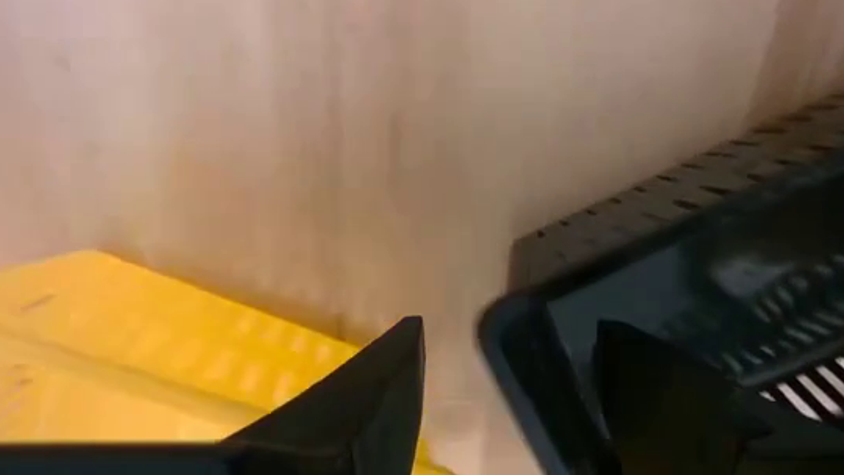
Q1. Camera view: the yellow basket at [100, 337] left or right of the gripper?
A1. left

